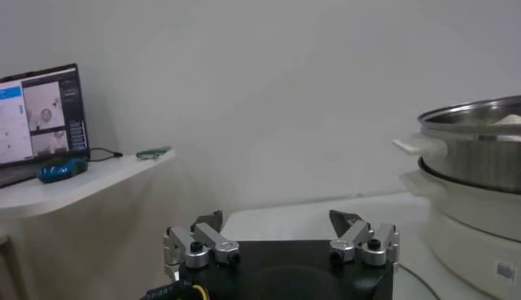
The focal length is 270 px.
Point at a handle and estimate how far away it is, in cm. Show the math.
Location: (420, 145)
Endpoints: (393, 140), (447, 149)
Size in the image = sqrt((447 - 393)^2 + (149 - 140)^2) = 55 px
Actual size ≈ 7.4 cm
Distance = focal length * actual size / size in the image = 270 * 7.4 / 55 = 36.3 cm
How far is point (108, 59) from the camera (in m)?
0.734
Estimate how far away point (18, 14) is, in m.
0.747
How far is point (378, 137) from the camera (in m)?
0.668
